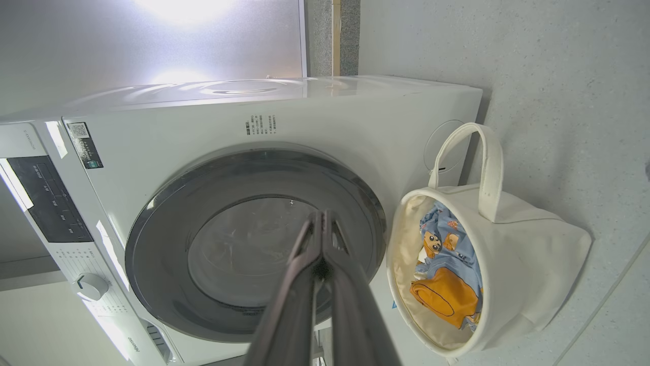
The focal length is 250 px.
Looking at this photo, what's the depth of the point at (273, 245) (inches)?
21.2 in
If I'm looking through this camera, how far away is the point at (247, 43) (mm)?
1038 mm
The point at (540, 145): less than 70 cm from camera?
yes
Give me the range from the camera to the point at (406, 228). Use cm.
52.6 cm
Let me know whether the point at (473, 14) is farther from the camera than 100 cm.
no
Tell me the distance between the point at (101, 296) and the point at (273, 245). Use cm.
32.5 cm
